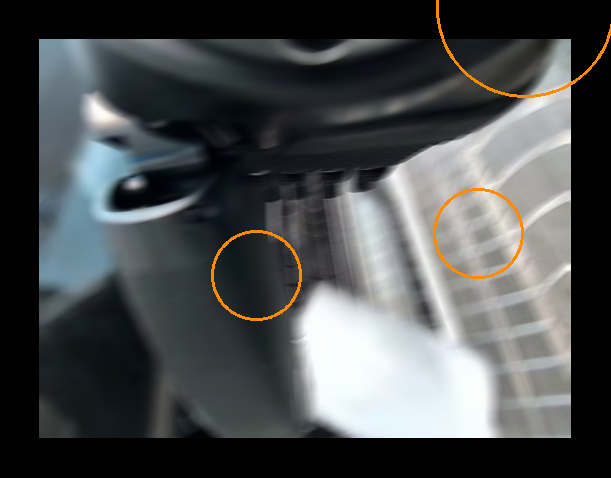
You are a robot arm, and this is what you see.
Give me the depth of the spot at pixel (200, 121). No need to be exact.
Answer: 48 millimeters
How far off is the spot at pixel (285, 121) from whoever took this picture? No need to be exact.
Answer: 50 millimeters
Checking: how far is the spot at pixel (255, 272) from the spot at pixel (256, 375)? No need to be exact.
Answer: 27 millimeters
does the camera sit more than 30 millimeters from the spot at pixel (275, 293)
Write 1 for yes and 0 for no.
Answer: 1
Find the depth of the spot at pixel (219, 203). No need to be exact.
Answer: 49 millimeters
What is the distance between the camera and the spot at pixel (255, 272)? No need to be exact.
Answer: 58 millimeters
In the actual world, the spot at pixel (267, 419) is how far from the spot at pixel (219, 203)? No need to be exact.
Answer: 63 millimeters
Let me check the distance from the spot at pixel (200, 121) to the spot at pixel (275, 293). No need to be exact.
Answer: 42 millimeters
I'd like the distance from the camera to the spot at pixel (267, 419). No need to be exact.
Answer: 72 millimeters
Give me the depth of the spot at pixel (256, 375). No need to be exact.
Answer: 63 millimeters
